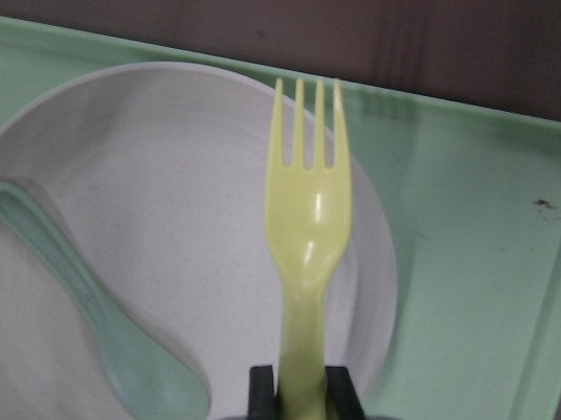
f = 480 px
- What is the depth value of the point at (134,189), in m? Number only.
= 0.225
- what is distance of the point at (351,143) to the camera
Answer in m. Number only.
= 0.231
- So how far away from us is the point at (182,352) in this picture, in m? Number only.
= 0.238
